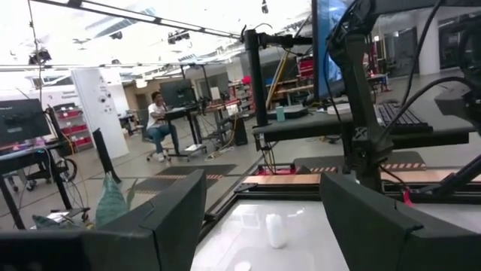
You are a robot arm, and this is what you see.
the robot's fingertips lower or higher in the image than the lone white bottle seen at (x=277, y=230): Higher
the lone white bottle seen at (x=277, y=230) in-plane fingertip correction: Right 2.3 inches; down 11.2 inches
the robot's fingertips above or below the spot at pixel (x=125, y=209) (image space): Above
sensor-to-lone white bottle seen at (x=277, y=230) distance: 19.2 inches
